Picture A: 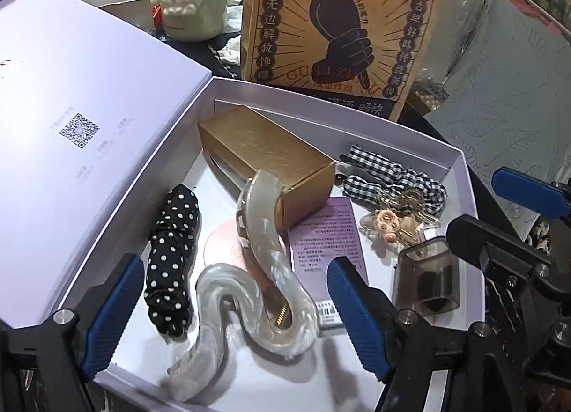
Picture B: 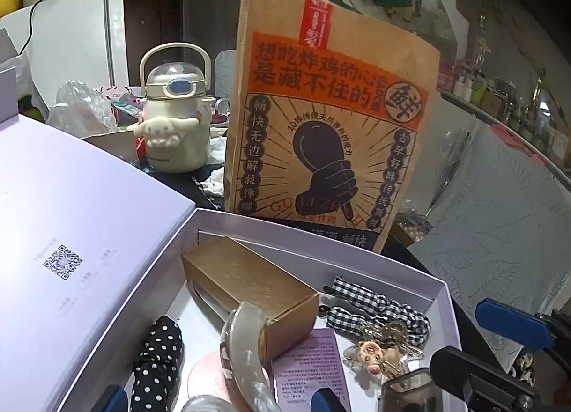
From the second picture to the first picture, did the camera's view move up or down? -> down
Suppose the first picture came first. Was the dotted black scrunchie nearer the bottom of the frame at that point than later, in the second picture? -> no
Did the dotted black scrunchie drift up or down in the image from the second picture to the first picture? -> up
